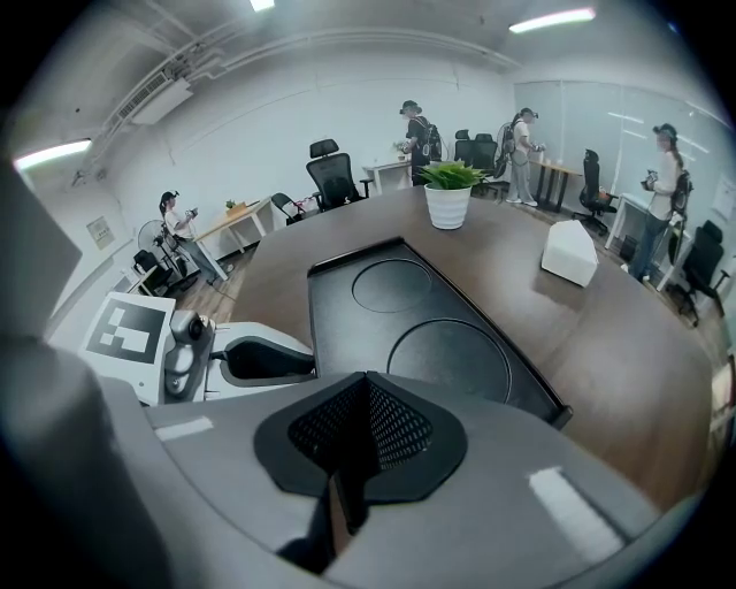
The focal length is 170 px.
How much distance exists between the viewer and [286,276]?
36.9cm

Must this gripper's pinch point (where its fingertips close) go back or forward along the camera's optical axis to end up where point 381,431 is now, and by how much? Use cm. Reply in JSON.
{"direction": "back", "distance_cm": 2.2}

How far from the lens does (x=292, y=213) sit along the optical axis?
209.1 cm

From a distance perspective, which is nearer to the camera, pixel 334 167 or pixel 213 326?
pixel 213 326

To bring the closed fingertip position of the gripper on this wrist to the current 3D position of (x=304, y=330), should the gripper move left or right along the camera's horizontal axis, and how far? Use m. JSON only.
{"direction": "left", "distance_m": 0.089}

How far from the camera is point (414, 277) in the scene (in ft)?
0.555

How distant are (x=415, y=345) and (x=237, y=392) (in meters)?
0.142

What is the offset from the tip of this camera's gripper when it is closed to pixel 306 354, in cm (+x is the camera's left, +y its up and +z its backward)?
(5.4, -1.1, -4.8)

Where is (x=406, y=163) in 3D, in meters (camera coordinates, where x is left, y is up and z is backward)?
(-0.553, 1.869, -2.240)

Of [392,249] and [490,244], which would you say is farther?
[490,244]

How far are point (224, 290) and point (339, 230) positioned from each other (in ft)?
7.838

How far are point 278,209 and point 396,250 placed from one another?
301.6cm

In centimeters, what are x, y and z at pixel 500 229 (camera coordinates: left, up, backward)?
(-31.5, 14.2, -34.6)

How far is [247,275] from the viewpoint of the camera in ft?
1.382

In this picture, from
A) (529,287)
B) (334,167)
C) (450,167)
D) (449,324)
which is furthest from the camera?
(334,167)

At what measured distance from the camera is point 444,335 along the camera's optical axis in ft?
0.420

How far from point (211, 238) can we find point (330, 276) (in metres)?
3.662

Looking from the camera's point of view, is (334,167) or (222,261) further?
(222,261)

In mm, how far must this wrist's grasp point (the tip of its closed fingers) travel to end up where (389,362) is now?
28

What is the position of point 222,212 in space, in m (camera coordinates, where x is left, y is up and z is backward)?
(2.460, 1.279, -2.243)

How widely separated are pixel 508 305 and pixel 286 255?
0.505 metres

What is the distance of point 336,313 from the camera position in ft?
0.520

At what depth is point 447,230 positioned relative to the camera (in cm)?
38.1

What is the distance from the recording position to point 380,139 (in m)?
2.227

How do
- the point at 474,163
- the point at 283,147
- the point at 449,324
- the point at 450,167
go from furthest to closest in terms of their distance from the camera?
the point at 474,163 > the point at 283,147 > the point at 450,167 > the point at 449,324

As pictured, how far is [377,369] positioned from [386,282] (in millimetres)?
85

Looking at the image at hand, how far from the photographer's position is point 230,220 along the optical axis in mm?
1742
